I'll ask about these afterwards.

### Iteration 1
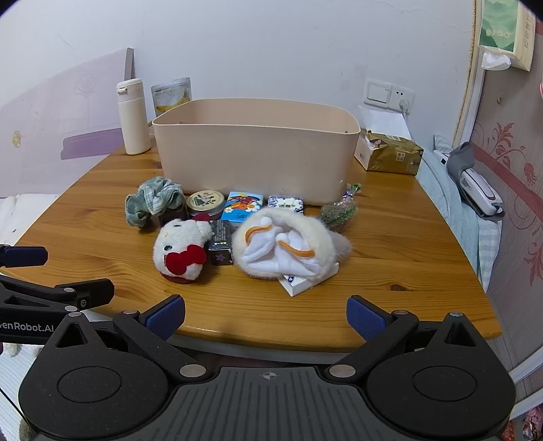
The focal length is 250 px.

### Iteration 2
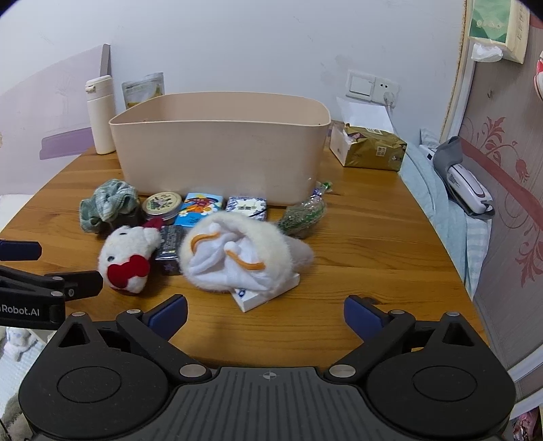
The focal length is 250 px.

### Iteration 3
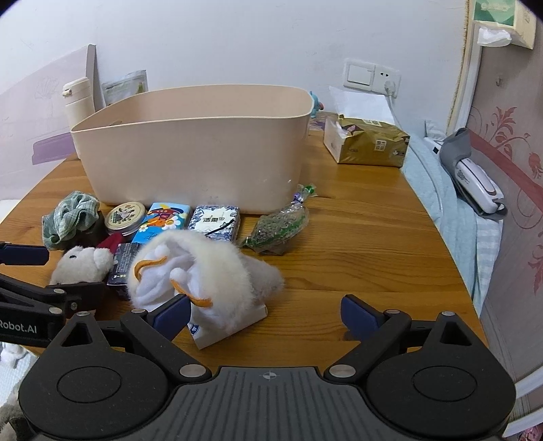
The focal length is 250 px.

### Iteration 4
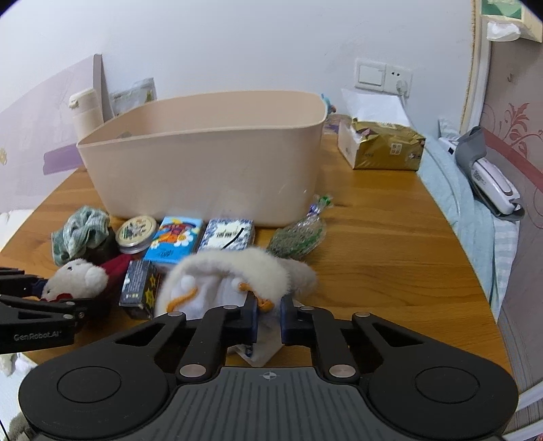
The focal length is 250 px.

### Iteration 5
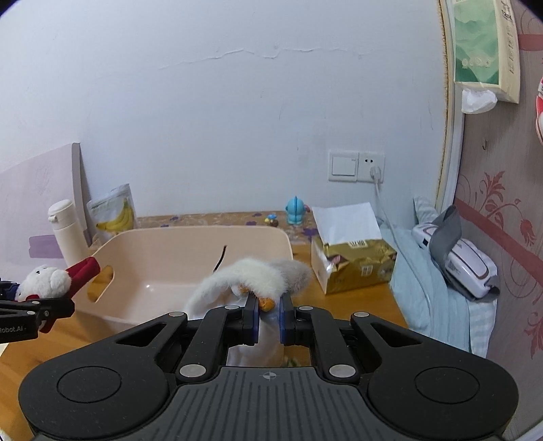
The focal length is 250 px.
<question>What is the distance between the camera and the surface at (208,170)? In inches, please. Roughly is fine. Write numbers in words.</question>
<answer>twenty-seven inches</answer>
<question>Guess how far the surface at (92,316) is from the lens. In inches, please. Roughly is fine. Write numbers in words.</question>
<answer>nine inches</answer>
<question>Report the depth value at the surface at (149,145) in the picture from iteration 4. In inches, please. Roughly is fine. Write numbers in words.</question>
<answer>eight inches</answer>
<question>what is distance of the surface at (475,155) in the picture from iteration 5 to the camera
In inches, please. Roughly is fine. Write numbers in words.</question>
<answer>twenty inches</answer>
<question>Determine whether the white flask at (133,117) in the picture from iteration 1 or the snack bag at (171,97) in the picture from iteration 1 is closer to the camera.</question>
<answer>the white flask</answer>
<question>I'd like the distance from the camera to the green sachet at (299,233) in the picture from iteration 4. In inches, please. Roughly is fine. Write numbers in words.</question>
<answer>nine inches</answer>
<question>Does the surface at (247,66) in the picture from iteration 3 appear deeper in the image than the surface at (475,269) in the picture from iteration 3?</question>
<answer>yep</answer>
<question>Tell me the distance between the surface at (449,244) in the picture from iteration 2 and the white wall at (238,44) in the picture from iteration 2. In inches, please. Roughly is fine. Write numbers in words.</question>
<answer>thirty-one inches</answer>
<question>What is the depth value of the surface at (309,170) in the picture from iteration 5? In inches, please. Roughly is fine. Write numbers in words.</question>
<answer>twenty-seven inches</answer>
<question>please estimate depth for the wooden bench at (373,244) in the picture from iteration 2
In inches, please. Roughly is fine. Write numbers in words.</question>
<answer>twelve inches</answer>
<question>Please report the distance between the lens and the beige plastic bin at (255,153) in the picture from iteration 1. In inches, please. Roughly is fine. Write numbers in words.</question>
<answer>twelve inches</answer>
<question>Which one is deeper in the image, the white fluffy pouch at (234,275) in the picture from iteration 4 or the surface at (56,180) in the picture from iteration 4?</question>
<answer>the surface at (56,180) in the picture from iteration 4</answer>
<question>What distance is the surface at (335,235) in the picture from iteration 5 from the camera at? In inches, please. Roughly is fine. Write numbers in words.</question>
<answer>seventeen inches</answer>
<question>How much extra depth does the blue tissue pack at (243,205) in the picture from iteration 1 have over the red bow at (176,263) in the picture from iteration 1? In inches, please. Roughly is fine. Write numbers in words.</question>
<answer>four inches</answer>
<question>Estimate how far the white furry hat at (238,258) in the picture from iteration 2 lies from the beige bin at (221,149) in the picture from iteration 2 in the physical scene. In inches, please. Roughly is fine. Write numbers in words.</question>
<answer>five inches</answer>
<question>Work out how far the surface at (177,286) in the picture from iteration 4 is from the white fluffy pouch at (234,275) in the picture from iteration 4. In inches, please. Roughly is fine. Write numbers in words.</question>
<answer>two inches</answer>
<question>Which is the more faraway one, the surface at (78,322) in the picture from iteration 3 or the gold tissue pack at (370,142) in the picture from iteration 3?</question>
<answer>the gold tissue pack at (370,142) in the picture from iteration 3</answer>
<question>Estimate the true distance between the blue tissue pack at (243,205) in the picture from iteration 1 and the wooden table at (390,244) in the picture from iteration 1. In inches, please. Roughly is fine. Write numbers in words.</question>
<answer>eight inches</answer>
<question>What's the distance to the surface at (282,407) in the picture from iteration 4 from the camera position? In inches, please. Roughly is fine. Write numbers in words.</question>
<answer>two inches</answer>
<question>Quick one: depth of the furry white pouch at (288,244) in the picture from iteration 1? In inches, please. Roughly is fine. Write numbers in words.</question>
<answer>nine inches</answer>
